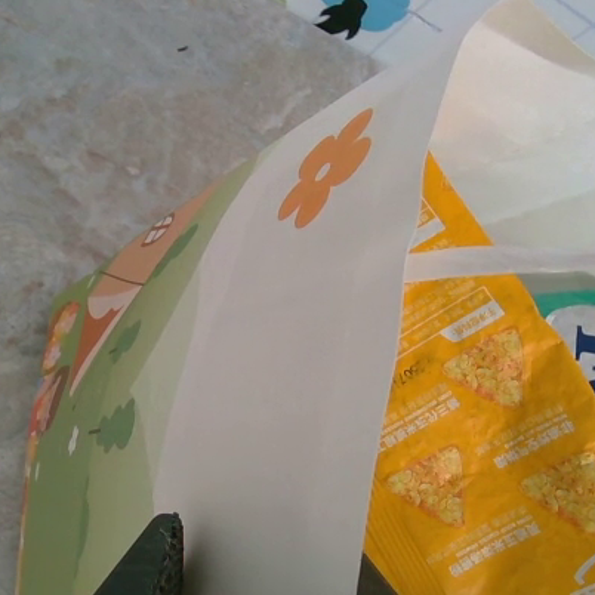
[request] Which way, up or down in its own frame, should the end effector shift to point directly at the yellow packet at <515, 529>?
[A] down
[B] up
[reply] A
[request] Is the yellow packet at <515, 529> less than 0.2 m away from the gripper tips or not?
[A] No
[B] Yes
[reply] B
